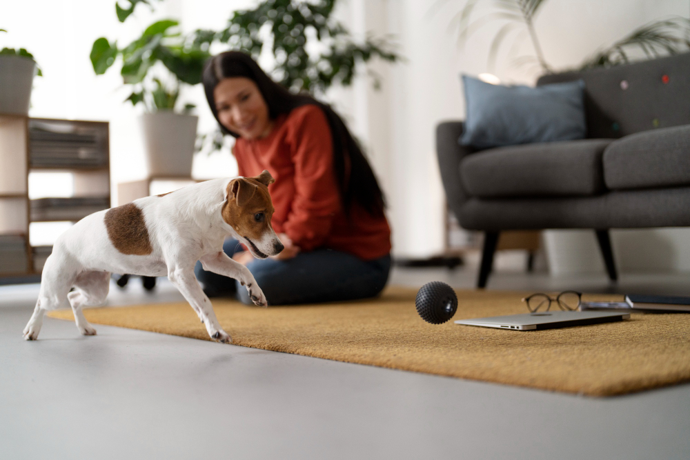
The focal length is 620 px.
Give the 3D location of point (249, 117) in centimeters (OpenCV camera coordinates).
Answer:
(-32, -37, 207)

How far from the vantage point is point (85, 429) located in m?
0.81

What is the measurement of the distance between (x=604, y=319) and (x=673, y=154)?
27.0 inches

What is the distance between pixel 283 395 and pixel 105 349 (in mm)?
618

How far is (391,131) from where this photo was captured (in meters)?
5.40

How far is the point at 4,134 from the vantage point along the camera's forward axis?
2.64 metres

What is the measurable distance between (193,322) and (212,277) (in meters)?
0.72

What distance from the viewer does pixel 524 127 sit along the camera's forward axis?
2578mm

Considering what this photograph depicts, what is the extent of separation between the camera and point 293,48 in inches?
129

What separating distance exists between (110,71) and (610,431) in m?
3.97

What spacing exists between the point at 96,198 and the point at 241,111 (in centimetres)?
113

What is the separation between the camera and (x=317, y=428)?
77 cm

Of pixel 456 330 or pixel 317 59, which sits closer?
pixel 456 330

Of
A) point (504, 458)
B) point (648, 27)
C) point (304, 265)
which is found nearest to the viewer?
point (504, 458)

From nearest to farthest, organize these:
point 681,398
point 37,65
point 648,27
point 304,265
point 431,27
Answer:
point 681,398 → point 304,265 → point 37,65 → point 648,27 → point 431,27

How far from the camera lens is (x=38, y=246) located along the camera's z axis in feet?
8.57

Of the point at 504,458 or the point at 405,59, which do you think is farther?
the point at 405,59

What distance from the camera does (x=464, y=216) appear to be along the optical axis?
8.40ft

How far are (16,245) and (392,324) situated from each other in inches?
69.6

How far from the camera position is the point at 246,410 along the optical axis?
86 cm

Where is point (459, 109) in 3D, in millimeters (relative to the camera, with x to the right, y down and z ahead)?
(867, -917, 4727)

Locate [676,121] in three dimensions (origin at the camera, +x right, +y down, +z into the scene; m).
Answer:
(1.31, -0.43, 2.47)
